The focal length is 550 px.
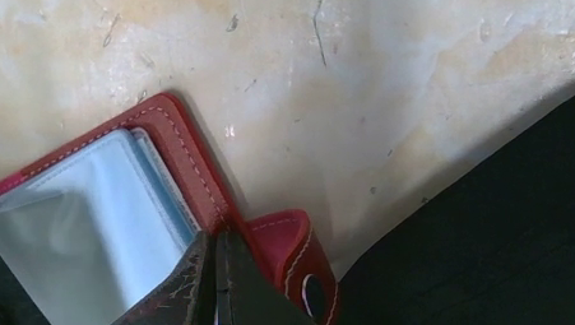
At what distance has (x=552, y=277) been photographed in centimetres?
12.1

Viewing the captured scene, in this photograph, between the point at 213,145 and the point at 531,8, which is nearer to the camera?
the point at 531,8

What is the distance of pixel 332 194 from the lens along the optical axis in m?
0.14

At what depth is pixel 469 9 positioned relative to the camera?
0.398ft

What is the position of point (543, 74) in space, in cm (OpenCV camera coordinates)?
(5.4, -1.9, 12.1)

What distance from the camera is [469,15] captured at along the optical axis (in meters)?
0.12

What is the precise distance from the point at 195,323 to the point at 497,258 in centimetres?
7.1

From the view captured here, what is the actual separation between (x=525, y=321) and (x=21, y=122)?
0.14 meters

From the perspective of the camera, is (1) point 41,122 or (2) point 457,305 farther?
(1) point 41,122

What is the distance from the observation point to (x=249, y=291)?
100mm

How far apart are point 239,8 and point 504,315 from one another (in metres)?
0.09

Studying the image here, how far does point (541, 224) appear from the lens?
11.8 cm

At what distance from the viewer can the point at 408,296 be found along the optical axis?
132 millimetres

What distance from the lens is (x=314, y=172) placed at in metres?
0.14

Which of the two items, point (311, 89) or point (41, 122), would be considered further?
point (41, 122)

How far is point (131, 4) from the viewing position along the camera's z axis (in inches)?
5.47

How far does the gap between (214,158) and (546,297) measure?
8.4 cm

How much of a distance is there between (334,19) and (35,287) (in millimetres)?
117

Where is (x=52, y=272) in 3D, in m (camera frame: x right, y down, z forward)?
(-0.070, 0.033, 0.159)

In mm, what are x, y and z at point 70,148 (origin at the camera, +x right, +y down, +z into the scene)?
(-63, -4, 154)

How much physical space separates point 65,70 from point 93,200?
0.04 m
